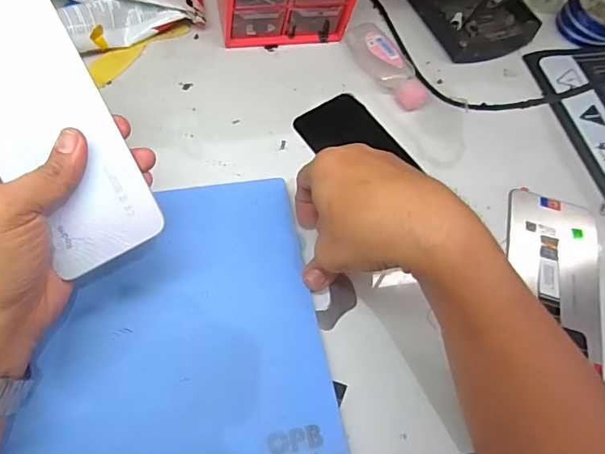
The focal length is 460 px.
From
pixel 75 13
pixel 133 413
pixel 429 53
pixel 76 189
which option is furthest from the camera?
pixel 429 53

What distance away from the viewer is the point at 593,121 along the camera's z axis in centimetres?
49.0

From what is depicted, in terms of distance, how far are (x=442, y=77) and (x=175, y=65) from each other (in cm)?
26.6

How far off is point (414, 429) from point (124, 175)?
264 millimetres

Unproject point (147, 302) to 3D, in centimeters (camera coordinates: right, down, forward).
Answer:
(-11.8, 5.7, 33.3)

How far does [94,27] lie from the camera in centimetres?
39.1

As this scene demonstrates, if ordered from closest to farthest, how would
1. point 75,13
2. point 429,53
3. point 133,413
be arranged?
point 133,413, point 75,13, point 429,53

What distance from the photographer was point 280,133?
0.424 m

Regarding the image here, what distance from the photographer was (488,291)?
0.269 m

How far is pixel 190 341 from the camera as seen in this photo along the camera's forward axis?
0.330 metres

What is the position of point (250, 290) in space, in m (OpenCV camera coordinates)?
(-0.043, 0.048, 0.353)

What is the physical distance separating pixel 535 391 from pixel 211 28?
40.6 centimetres

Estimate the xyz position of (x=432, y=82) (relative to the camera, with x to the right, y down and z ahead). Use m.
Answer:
(0.122, -0.144, 0.476)

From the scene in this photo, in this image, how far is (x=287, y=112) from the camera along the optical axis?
0.434m

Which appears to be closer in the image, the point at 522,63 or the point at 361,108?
the point at 361,108

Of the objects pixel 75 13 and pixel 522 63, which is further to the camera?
pixel 522 63

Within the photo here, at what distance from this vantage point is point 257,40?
0.457 metres

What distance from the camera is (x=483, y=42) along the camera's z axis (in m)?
0.482

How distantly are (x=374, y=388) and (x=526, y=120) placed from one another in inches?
11.86

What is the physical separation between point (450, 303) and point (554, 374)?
62 millimetres

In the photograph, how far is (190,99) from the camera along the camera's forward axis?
0.419 meters

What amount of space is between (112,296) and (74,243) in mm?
78

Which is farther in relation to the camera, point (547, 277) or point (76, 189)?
point (547, 277)
